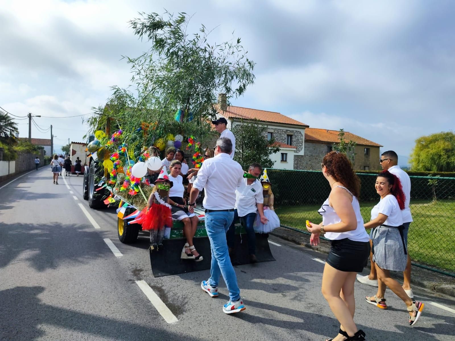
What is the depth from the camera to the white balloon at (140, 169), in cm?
558.2
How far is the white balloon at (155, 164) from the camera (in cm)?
565.2
